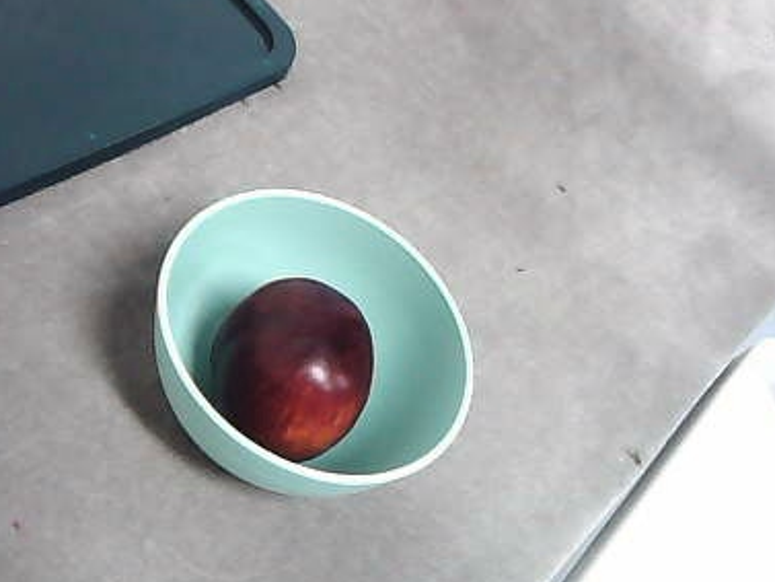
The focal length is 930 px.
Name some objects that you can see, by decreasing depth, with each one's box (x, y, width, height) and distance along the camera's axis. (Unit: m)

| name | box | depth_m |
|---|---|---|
| mint green bowl | [154, 189, 319, 307] | 0.355 |
| dark red plum | [212, 278, 162, 183] | 0.320 |

